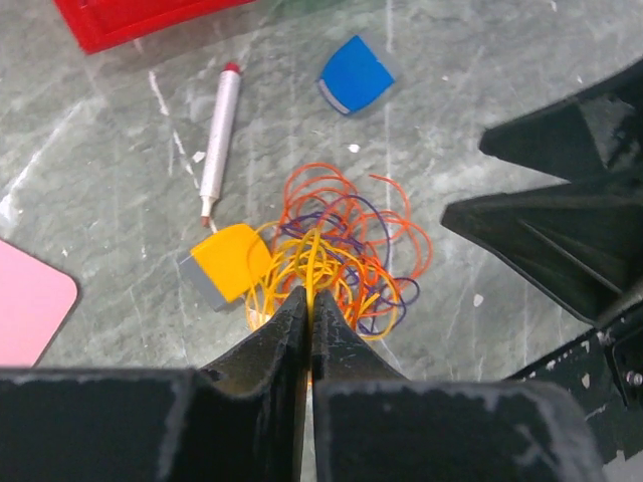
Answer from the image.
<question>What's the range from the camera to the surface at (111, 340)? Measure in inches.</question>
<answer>Maybe 11in.</answer>
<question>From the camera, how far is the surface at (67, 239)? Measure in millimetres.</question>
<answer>The surface at (67, 239) sits about 281mm away.</answer>
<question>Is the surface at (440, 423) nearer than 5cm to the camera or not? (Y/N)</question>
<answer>Y</answer>
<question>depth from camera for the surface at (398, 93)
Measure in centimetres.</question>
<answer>Roughly 34cm from the viewpoint.</answer>
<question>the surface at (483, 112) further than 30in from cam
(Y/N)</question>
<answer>N</answer>
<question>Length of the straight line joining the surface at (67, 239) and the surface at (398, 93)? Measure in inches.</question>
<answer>About 10in apart.</answer>
